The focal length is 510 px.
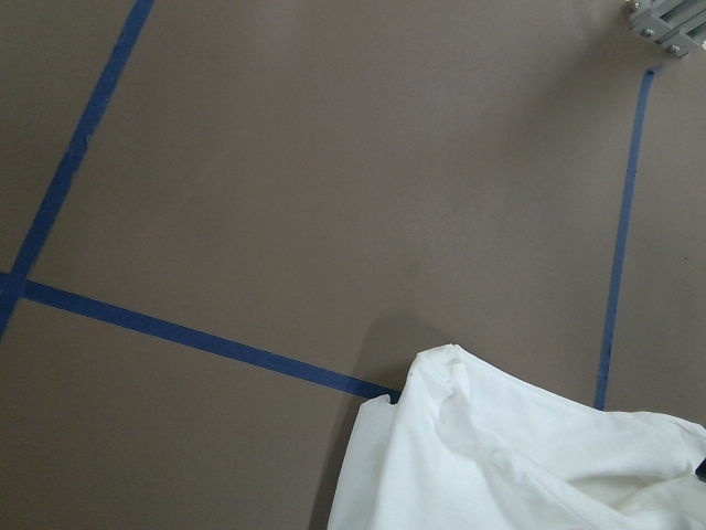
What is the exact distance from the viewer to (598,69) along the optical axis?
17.49 inches

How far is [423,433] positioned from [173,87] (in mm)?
269

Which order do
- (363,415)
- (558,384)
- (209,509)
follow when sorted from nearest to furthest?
(209,509)
(363,415)
(558,384)

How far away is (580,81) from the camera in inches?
17.12

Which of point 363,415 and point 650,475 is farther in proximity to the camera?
point 650,475

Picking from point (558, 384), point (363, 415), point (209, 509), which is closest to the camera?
point (209, 509)

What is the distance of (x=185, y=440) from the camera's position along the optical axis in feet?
0.959

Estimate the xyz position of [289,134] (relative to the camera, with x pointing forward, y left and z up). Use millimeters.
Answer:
(341, 42, 89)

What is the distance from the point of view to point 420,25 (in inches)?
15.32

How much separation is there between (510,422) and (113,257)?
10.94 inches

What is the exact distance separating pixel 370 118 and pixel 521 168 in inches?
4.99

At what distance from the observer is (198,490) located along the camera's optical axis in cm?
29.0

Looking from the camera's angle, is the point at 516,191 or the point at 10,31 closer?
the point at 10,31

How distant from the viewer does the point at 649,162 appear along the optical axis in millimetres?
447

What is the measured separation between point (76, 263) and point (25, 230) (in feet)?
0.103

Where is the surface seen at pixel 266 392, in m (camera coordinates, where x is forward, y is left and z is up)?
(0.311, 0.053, -0.075)

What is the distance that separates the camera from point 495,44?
41.0cm

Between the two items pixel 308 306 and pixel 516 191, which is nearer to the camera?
pixel 308 306

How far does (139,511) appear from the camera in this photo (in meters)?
0.279

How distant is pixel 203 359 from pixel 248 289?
0.049 m

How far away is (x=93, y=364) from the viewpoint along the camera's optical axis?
28.2cm

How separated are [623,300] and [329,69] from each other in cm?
29.1

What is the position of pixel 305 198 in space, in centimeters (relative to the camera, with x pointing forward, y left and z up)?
(33.8, 3.2, 4.6)
